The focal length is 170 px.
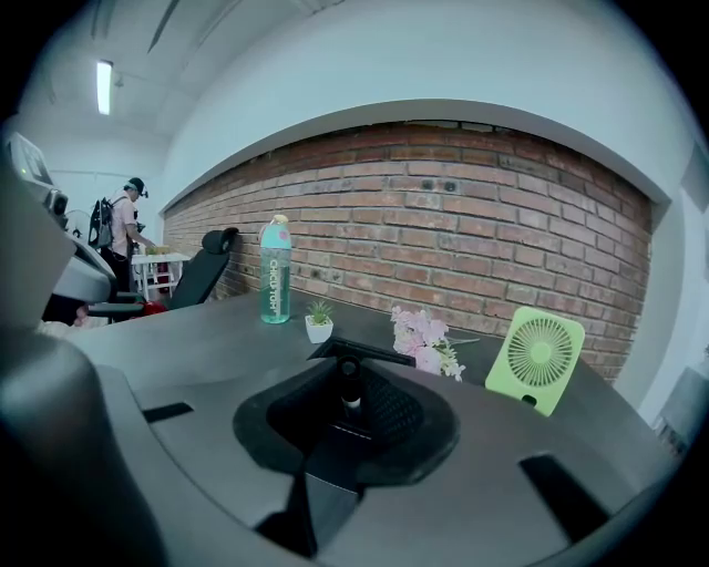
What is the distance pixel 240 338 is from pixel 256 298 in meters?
0.276

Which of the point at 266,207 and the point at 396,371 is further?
the point at 266,207

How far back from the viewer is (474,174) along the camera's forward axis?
40.4 cm

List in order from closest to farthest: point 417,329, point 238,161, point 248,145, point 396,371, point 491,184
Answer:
1. point 396,371
2. point 417,329
3. point 491,184
4. point 248,145
5. point 238,161

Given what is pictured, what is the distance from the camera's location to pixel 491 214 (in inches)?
15.87

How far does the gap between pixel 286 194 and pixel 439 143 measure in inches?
26.07

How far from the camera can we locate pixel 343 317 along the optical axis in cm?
51.0

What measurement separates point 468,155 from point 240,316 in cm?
84.8

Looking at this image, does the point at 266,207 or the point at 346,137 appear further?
the point at 266,207

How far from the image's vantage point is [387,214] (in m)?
0.538

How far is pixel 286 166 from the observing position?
69.4 cm

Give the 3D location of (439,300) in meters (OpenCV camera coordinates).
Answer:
(0.280, 0.070, 0.500)

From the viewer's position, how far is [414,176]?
1.585 feet

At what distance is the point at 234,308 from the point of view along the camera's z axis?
45.3 centimetres

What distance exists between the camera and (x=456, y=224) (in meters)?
0.452

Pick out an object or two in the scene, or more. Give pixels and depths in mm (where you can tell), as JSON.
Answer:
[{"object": "person", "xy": [119, 222]}, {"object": "black marker", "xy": [349, 380], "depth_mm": 101}]

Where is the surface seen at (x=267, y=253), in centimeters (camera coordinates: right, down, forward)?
(-20.1, -6.2, 37.2)

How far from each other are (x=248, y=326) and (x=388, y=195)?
1.891ft
